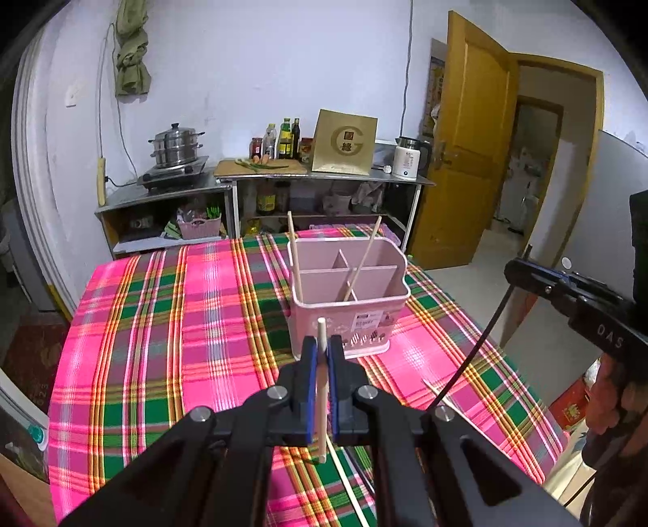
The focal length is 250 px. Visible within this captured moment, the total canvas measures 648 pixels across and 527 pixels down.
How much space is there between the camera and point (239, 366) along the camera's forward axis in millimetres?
316

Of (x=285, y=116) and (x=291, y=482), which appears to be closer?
(x=291, y=482)

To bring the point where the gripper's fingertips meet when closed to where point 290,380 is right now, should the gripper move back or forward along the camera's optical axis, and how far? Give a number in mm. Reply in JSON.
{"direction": "back", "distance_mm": 44}

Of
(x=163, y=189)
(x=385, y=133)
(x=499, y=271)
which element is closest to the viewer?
(x=163, y=189)

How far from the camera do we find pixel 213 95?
1.058m

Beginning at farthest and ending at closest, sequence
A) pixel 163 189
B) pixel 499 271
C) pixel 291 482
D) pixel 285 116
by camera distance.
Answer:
1. pixel 499 271
2. pixel 285 116
3. pixel 163 189
4. pixel 291 482

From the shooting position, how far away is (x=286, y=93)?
1.173 metres

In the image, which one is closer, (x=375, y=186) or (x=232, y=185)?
(x=232, y=185)

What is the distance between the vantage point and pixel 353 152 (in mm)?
1086

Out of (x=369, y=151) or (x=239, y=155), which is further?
(x=239, y=155)

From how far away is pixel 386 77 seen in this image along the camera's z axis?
120.8 cm

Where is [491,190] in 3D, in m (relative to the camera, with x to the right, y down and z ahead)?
(1.385, -0.710, 1.577)

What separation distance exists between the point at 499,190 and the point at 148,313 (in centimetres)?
377.2

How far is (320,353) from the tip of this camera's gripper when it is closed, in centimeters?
1.7

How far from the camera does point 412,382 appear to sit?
314mm

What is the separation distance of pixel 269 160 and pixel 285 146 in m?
0.202

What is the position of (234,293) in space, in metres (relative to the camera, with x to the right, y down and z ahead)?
(-0.156, 0.027, 0.433)

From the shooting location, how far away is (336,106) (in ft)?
4.248

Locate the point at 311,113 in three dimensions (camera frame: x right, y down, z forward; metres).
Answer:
(-0.058, -1.013, 1.289)

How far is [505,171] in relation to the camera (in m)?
2.440

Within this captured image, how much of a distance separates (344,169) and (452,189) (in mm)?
824

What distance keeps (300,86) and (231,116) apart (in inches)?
17.61

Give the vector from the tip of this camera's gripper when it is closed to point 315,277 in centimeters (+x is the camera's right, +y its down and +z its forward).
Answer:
(-0.6, -3.7, 17.3)

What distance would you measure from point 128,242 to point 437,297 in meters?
1.410

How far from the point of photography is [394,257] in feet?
1.096

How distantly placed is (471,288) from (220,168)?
189.1 centimetres

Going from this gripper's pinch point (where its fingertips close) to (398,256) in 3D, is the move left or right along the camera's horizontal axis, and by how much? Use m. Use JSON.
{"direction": "right", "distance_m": 0.105}
